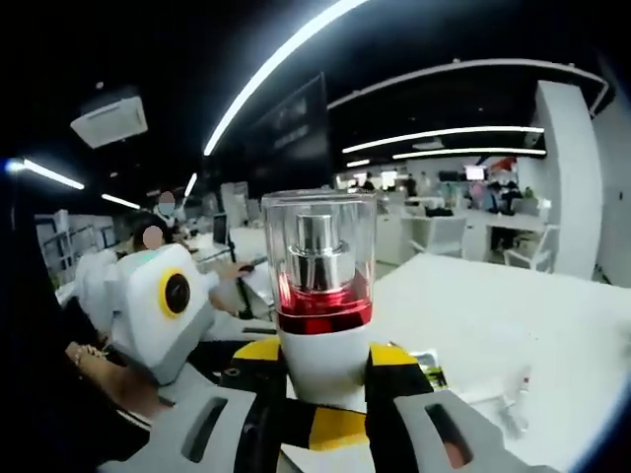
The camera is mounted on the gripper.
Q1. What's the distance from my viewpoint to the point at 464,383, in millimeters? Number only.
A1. 318

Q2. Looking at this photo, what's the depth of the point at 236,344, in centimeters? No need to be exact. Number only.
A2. 13

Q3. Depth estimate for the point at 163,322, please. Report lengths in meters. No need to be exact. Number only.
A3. 0.08

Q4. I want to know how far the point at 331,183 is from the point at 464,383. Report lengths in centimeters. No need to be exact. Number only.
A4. 60

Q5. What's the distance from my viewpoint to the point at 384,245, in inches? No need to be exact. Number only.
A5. 119

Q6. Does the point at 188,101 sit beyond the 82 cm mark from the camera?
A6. yes

